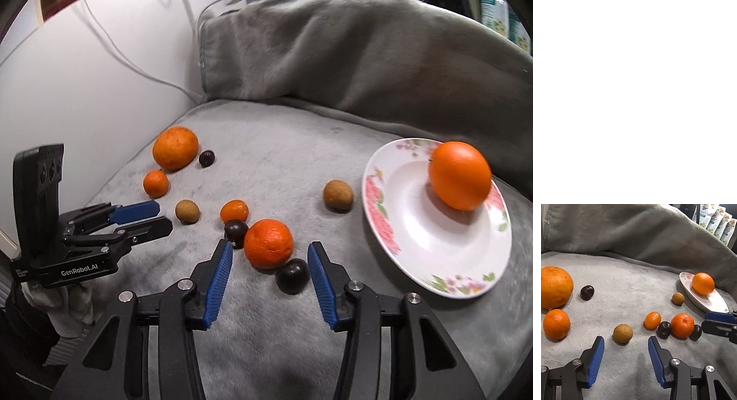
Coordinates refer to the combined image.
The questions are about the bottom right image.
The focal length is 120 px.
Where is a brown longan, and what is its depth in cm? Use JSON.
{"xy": [623, 332], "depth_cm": 14.1}
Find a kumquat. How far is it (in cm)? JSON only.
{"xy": [653, 320], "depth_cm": 17.4}
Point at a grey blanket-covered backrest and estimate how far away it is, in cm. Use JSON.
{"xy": [628, 227], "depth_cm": 25.6}
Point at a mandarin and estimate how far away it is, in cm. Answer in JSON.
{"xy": [556, 323], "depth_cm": 11.6}
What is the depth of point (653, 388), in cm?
11.5
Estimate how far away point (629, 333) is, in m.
0.144
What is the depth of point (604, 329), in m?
0.160
